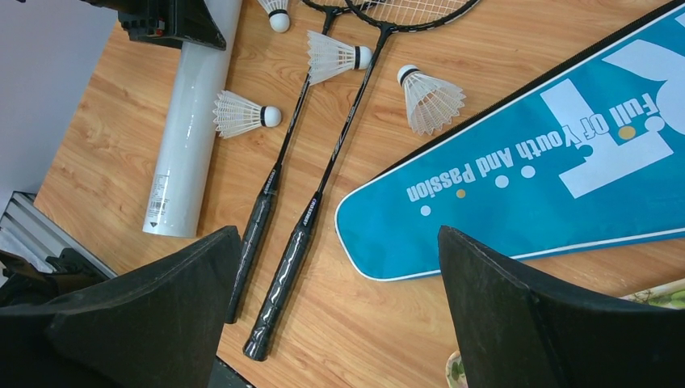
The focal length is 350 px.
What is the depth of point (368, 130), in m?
0.415
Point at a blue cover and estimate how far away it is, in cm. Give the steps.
Position in the image: (555, 179)
Opposite edges: (502, 106), (585, 249)
Apparent size = √((585 - 502)² + (249 - 106)²) = 165 px
Physical size ≈ 15.1 cm
Distance from the camera = focal length · physical size / apparent size = 350 · 15.1 / 165 = 32.0 cm
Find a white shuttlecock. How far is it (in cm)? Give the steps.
Position in the image: (434, 97)
Opposite edges: (412, 129), (436, 78)
Apparent size = √((436 - 412)² + (129 - 78)²) = 56 px
Physical size ≈ 5.5 cm
Distance from the camera = focal length · physical size / apparent size = 350 · 5.5 / 56 = 34.4 cm
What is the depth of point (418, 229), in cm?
35.4
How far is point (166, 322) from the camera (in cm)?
8.6
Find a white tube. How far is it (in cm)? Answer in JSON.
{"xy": [179, 179], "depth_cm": 43.8}
